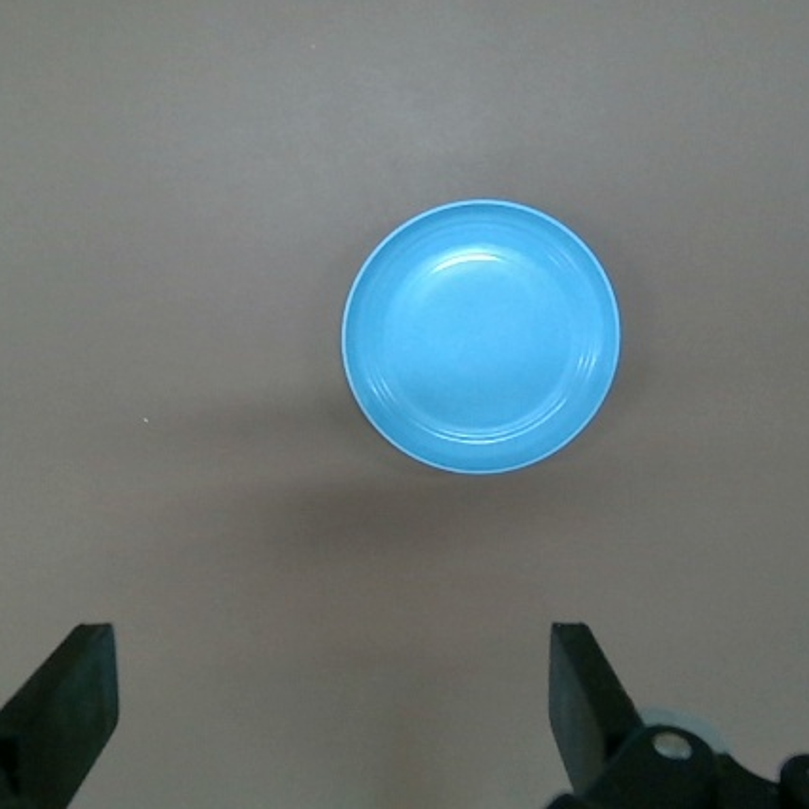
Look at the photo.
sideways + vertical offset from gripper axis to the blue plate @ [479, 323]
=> Right by 8.1 centimetres, up by 5.7 centimetres
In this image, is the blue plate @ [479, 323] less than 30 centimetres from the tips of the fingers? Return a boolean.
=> False
